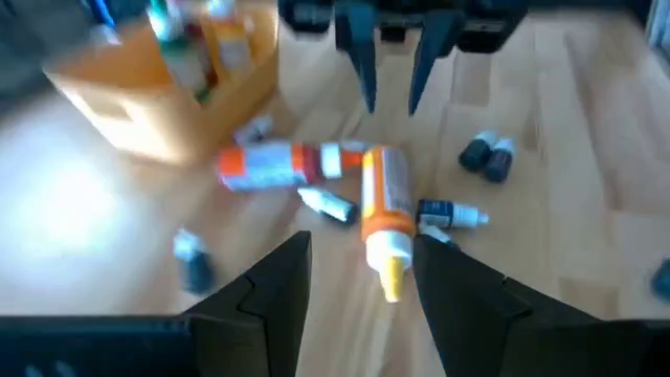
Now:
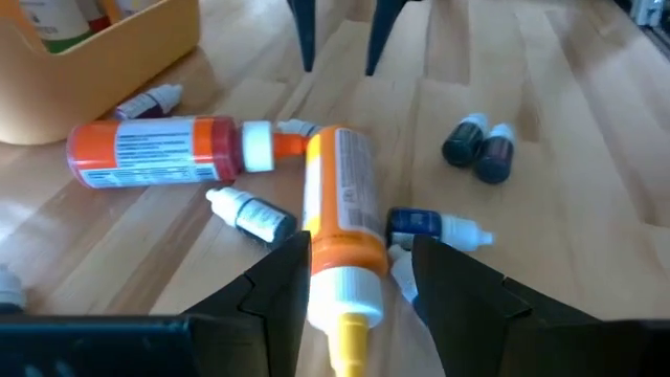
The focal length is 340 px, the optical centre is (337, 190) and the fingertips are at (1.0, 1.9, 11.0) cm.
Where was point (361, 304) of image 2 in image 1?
[400, 251]
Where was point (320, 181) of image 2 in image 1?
[373, 182]
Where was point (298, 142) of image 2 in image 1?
[357, 157]
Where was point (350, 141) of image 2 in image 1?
[392, 157]
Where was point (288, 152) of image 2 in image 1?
[350, 163]
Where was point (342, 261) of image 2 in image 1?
[388, 228]
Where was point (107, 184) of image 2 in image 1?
[241, 188]
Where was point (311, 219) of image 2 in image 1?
[367, 205]
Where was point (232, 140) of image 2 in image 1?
[315, 158]
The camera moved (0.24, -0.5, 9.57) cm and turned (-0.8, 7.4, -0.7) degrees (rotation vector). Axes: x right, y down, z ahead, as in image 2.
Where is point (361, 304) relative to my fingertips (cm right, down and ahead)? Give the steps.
In image 1: (400, 251)
Lens distortion: small
Corrected for the turn = (400, 251) rotated by (0.8, -7.4, 0.7) degrees = (355, 246)
Shift in y = 246 - 304 = -58 px
Pixels from centre = 246 - 190 = 56 px
Depth = (focal length × move down - pixels from centre × move ahead) / shift = (340 × (-0.5) - 56 × 9.57) / (-58) = (-170 - 535.92) / (-58) = -705.92 / (-58) = 12.2 cm
Right of the camera = (x - centre x) × depth / focal length = (361 - 337) × 12.2 / 340 = 0.9 cm
Down from the camera = (y - centre y) × depth / focal length = (304 - 190) × 12.2 / 340 = 4.1 cm
From the fingertips = (right, down, depth) - fingertips = (0.9, 4.1, 12.2) - (1.0, 1.9, 11.0) = (-0.1, 2.2, 1.2) cm
Is that point where the fingertips would close? no
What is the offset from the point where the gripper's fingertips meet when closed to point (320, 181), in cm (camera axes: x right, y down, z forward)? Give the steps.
In image 1: (373, 182)
Lens distortion: small
Corrected for the turn = (373, 182) rotated by (0.8, -7.4, 0.7) degrees = (329, 177)
Shift in x = 329 - 320 = 9 px, too small to triangulate
Estimated depth ≈ 15.3 cm
Right of the camera = (x - centre x) × depth / focal length = (320 - 337) × 15.3 / 340 = -0.8 cm
Down from the camera = (y - centre y) × depth / focal length = (181 - 190) × 15.3 / 340 = -0.4 cm
From the fingertips = (right, down, depth) - fingertips = (-0.8, -0.4, 15.3) - (1.0, 1.9, 11.0) = (-1.8, -2.3, 4.3) cm
Is that point where the fingertips would close? no
